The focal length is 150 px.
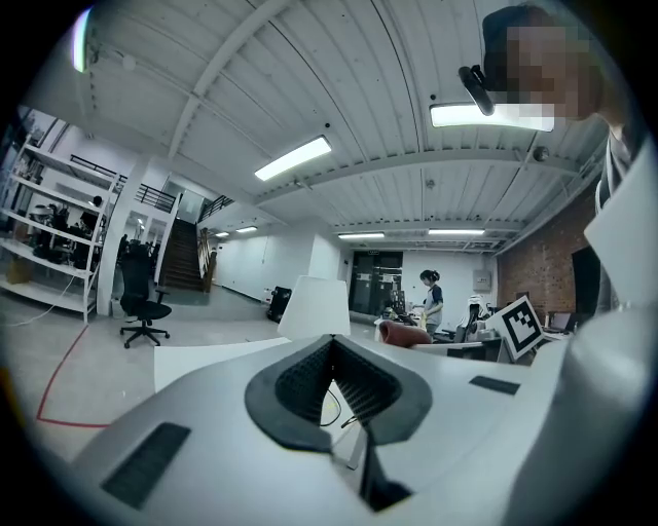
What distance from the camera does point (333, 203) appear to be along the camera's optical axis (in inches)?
130.65

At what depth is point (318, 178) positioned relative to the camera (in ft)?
7.933

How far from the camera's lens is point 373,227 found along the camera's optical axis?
12.796ft

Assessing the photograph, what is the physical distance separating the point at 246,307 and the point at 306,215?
9.139 feet

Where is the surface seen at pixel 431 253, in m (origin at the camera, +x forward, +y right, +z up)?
(4.354, 3.172, 0.233)

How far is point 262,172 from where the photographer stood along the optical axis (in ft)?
6.143

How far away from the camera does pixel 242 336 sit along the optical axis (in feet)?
7.812

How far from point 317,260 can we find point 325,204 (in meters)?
1.402

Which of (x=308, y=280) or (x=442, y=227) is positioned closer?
(x=308, y=280)

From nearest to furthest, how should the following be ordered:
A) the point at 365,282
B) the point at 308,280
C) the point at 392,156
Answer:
the point at 308,280, the point at 392,156, the point at 365,282

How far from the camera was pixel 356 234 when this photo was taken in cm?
380.1

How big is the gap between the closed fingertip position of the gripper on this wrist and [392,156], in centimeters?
241.2

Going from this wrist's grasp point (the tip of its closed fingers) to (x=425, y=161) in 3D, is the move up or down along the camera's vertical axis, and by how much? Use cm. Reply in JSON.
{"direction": "up", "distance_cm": 129.3}

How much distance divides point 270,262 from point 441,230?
4.481m

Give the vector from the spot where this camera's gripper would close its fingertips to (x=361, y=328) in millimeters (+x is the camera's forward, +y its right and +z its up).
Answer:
(4150, 910, -1920)

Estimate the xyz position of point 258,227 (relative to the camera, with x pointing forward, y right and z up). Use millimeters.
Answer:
(5075, -2483, 1158)

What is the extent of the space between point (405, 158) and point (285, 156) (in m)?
1.528

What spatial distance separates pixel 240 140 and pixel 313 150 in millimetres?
1301

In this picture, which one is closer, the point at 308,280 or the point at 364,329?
the point at 308,280

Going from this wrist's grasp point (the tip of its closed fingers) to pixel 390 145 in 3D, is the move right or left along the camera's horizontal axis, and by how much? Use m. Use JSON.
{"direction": "right", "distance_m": 0.765}

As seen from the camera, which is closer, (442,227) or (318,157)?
(318,157)

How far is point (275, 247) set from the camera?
14.728 ft

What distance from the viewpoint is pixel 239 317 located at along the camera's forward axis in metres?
3.182

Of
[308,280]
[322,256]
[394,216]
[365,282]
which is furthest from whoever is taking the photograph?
[365,282]

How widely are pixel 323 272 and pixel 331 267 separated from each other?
39.5cm

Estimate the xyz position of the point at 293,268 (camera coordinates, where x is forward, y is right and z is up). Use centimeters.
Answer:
(395.5, -94.1, -20.7)

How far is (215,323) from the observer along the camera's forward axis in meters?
2.579
